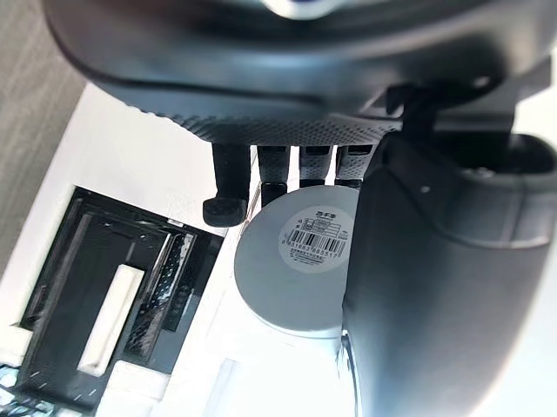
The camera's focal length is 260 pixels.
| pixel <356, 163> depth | 5.4 inches |
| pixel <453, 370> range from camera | 2.2 inches |
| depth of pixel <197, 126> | 3.3 inches |
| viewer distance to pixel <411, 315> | 2.1 inches |
